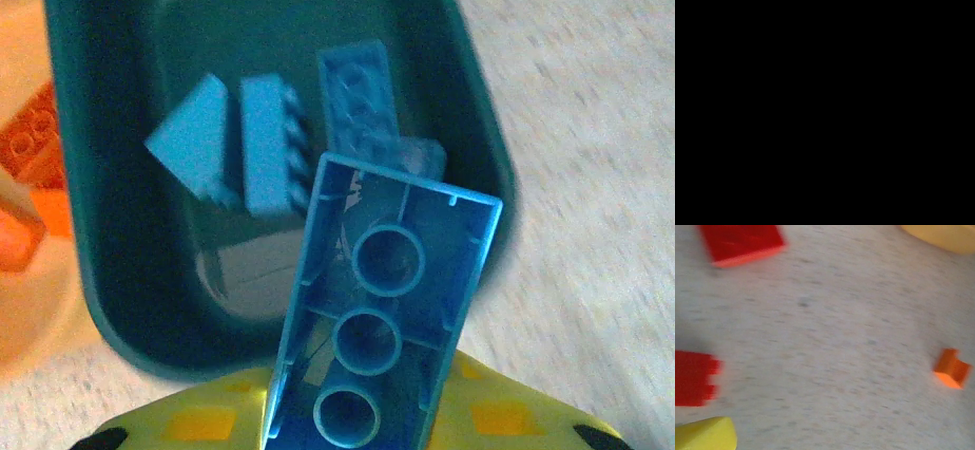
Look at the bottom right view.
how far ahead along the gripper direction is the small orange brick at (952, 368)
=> Around 15.6 centimeters.
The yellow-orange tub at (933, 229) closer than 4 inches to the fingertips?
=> No.
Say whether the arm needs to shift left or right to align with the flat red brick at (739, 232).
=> Left.
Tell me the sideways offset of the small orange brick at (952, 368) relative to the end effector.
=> Right: 9.8 centimeters.
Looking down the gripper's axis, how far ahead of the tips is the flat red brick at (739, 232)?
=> Around 9.8 centimeters.
